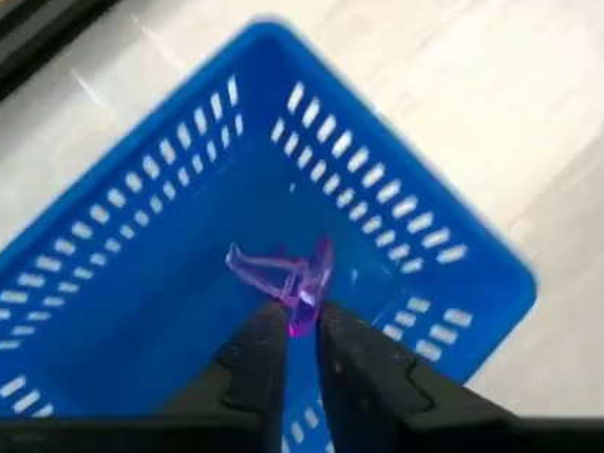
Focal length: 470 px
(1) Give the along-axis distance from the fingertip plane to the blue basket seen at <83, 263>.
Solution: The blue basket seen at <83, 263>: 1.9 in.
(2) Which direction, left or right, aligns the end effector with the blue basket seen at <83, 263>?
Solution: The blue basket seen at <83, 263>? left.
